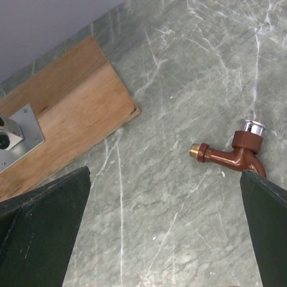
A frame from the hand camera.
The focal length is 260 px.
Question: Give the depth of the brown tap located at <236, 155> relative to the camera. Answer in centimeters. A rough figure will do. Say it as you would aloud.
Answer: thirty-three centimetres

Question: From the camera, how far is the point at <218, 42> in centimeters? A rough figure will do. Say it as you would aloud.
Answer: forty-three centimetres

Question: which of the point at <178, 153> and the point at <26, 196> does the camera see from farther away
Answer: the point at <178, 153>

